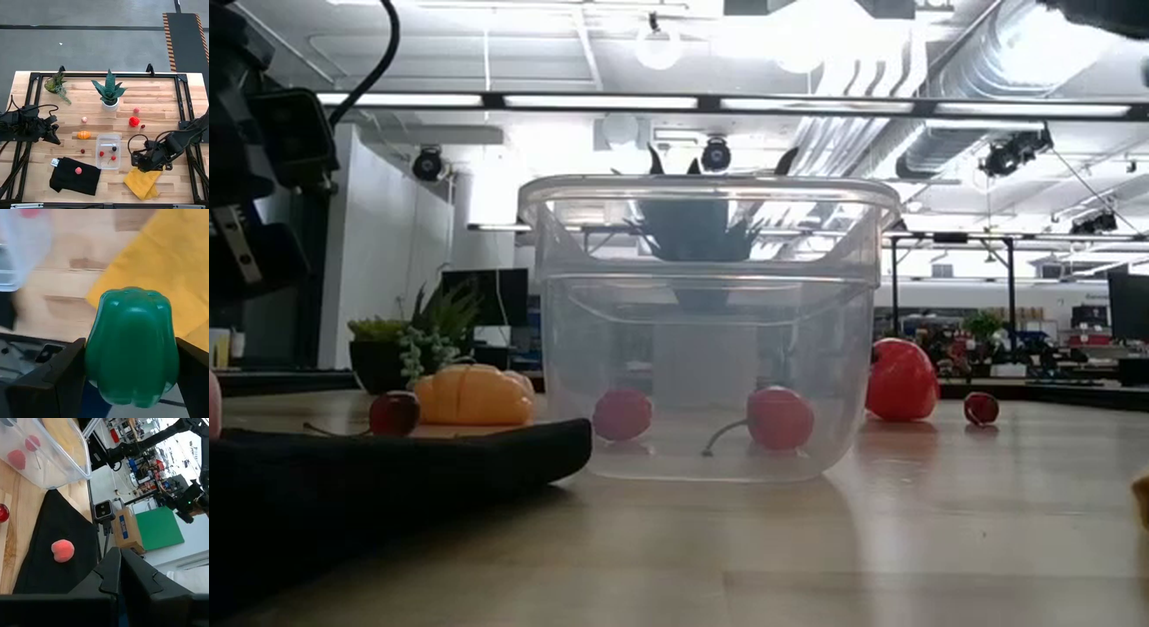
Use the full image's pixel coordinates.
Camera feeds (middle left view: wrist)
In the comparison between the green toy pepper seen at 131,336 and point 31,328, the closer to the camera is the green toy pepper seen at 131,336.
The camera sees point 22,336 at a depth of 370 mm.
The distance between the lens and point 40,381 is 61 mm.
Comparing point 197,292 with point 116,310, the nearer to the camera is point 116,310.
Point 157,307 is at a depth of 78 mm.
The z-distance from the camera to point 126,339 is 77 mm.
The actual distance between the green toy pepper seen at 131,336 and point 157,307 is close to 16 mm.
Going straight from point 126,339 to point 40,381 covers 35 mm.
